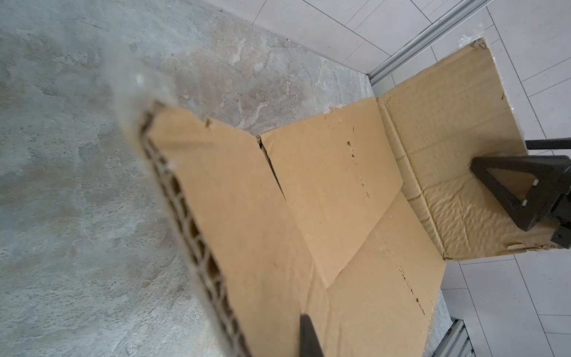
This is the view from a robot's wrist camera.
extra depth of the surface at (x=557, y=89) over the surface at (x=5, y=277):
33 cm
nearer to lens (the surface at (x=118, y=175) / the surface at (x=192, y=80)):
The surface at (x=118, y=175)
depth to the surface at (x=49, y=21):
28 cm
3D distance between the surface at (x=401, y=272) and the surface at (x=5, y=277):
34 cm
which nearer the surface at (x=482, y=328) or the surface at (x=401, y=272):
The surface at (x=401, y=272)
